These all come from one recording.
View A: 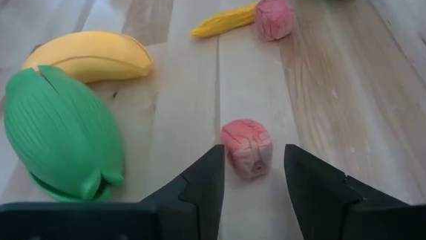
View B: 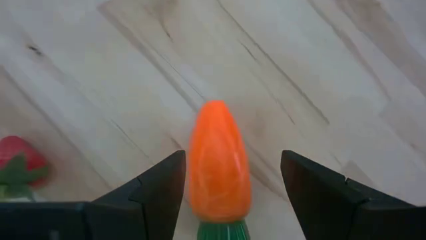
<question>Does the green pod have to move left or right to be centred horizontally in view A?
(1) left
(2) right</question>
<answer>2</answer>
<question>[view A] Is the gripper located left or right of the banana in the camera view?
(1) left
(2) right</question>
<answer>2</answer>
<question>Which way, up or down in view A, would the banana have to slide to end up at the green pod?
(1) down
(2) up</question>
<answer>1</answer>
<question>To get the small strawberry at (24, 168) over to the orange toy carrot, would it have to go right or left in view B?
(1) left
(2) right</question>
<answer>2</answer>
